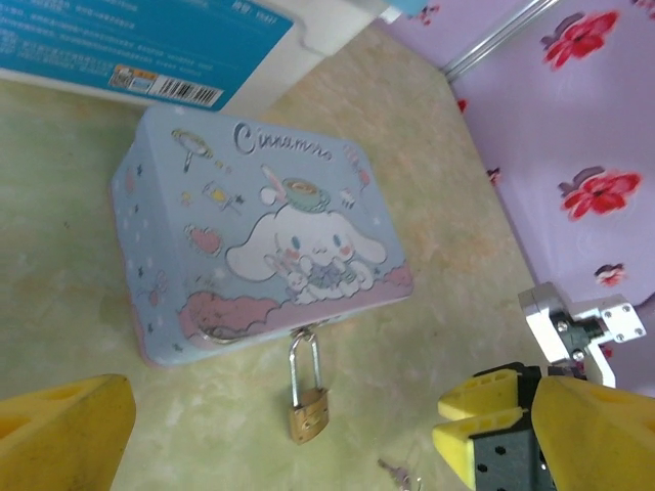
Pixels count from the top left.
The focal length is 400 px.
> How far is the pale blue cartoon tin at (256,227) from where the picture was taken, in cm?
21.6 centimetres.
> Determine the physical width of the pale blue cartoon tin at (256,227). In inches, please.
5.0 inches.
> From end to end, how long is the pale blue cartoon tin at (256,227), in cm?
18.2 centimetres.
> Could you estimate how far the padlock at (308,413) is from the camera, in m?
0.255 metres.
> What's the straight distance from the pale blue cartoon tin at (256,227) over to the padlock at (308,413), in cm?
12.6 centimetres.
